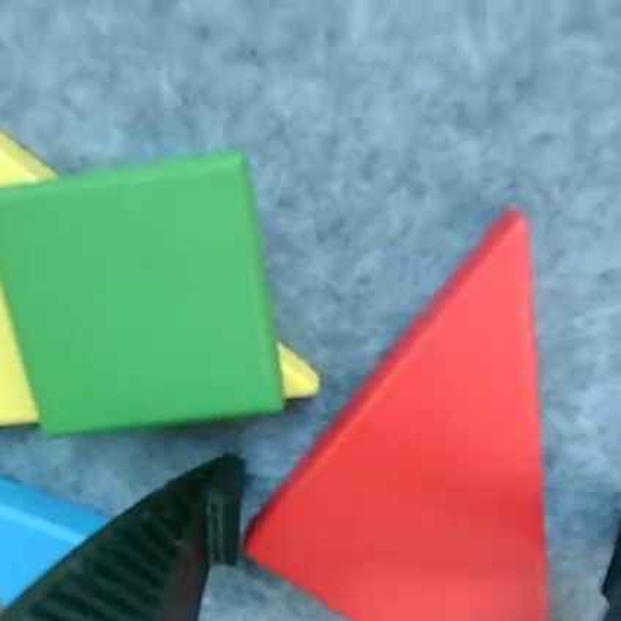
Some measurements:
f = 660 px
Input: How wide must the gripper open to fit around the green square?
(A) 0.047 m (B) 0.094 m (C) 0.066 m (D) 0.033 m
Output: (D)
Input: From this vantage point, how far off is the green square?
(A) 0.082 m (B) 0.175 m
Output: (A)
